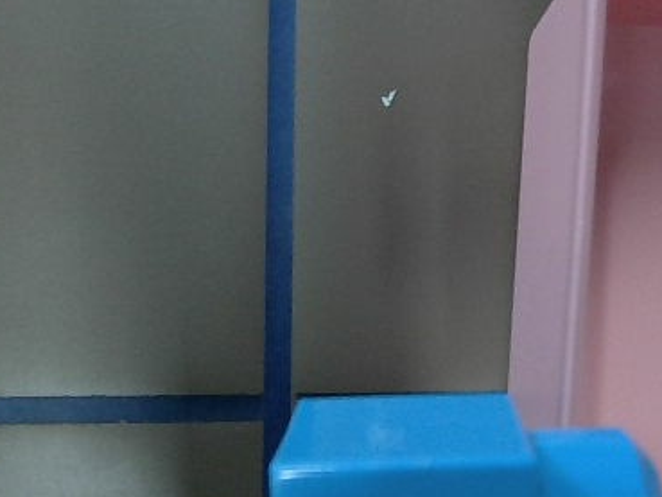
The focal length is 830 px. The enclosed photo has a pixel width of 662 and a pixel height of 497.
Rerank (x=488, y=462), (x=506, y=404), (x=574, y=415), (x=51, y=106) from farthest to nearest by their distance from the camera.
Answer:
(x=51, y=106) > (x=574, y=415) > (x=506, y=404) > (x=488, y=462)

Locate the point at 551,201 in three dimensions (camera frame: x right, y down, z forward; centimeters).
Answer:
(6.8, -1.4, 25.0)

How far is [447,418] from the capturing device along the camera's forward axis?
0.432ft

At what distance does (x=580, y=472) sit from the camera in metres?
0.124

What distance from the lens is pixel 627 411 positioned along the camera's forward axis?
317 millimetres

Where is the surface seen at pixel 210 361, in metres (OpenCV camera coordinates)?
(-0.045, 0.042, 0.318)

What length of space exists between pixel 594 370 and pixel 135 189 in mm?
187

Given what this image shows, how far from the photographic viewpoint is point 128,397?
1.044 ft

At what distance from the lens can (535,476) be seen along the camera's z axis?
0.374ft

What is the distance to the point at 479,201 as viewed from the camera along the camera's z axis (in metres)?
0.315

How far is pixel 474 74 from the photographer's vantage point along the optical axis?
0.314 m

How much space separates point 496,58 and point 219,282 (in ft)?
0.444

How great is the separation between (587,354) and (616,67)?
112mm

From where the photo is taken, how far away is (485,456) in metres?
0.115

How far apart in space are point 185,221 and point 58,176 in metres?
0.048

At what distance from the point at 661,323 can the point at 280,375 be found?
5.85 inches

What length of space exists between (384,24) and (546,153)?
0.289 ft

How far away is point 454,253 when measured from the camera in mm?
316

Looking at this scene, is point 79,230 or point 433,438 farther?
point 79,230

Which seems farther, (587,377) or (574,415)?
(587,377)

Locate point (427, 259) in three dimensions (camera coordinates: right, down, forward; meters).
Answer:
(0.037, 0.004, 0.316)

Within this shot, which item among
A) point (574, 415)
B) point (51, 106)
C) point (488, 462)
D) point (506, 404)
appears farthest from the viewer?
point (51, 106)

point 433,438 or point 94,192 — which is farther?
point 94,192
